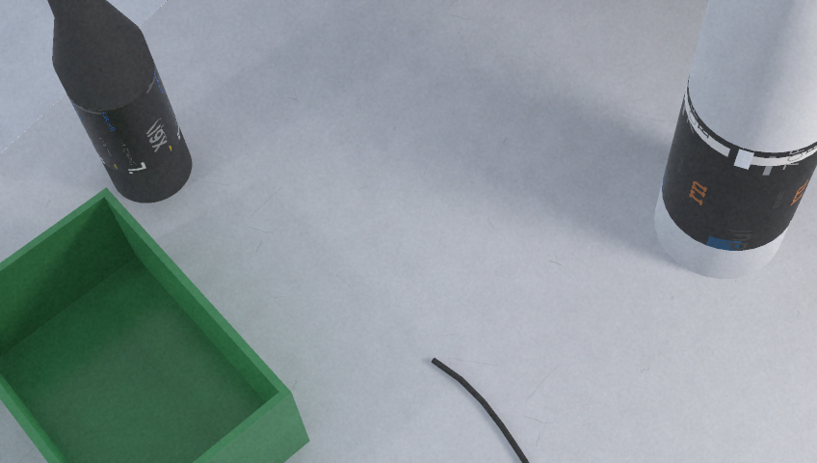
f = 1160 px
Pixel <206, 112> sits 88.4 centimeters from the camera.
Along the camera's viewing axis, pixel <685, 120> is 69.5 centimeters out.
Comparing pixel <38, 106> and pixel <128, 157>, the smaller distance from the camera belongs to pixel <128, 157>.
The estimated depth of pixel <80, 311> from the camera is 80.2 centimeters.
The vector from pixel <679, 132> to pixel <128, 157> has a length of 36.7 centimeters.
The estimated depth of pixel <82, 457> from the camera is 74.9 centimeters.
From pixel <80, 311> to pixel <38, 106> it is 108.1 centimeters.
